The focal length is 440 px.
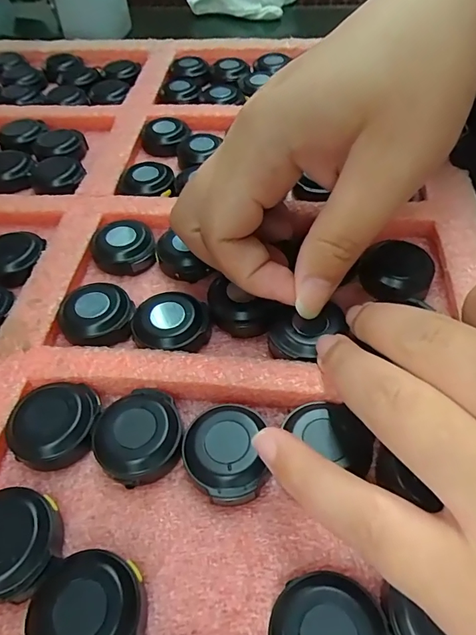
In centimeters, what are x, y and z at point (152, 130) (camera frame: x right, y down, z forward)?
(-5.1, -11.2, 26.8)

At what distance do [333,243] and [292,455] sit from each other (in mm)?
72

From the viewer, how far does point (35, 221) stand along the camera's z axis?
23.1cm

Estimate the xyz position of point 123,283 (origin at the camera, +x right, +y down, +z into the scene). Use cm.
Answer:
(-5.3, -1.5, 20.5)

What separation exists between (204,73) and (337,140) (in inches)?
8.75

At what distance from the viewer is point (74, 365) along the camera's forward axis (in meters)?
0.16

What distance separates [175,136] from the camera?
0.26 metres

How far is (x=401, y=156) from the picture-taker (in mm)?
137

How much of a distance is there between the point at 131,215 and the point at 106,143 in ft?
0.26

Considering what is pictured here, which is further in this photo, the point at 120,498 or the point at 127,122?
the point at 127,122

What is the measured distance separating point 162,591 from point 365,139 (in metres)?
0.15

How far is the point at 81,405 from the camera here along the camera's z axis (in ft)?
0.51

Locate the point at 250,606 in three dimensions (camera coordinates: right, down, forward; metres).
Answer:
(0.004, 0.080, 0.124)

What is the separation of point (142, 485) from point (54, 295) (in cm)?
8.9

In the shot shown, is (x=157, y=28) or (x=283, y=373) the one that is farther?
(x=157, y=28)

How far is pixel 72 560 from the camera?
0.12m

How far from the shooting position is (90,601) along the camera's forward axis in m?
0.12

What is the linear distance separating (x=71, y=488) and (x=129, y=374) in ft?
0.14

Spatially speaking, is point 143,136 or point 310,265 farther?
point 143,136

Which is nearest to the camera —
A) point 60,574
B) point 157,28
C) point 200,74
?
point 60,574

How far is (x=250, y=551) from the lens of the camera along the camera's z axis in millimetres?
132

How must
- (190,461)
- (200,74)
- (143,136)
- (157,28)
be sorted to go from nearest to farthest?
(190,461)
(143,136)
(200,74)
(157,28)

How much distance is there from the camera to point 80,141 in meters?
0.27
